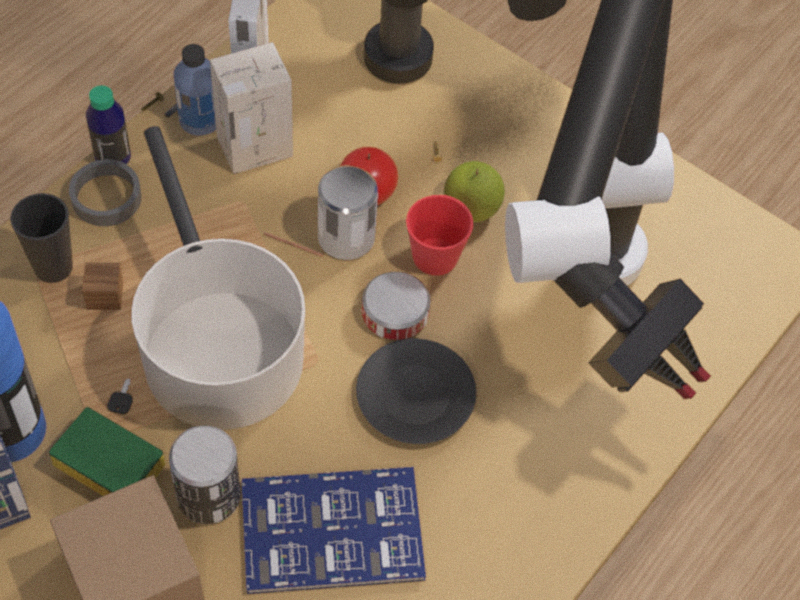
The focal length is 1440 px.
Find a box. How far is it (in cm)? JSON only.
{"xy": [252, 107], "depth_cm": 183.1}
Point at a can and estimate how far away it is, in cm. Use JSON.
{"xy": [395, 305], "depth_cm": 178.8}
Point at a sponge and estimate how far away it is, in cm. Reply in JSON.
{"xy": [105, 454], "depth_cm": 165.9}
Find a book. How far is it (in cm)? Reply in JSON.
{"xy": [332, 530], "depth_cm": 164.8}
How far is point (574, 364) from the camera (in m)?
1.795
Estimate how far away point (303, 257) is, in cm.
186.2
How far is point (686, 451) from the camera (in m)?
1.737
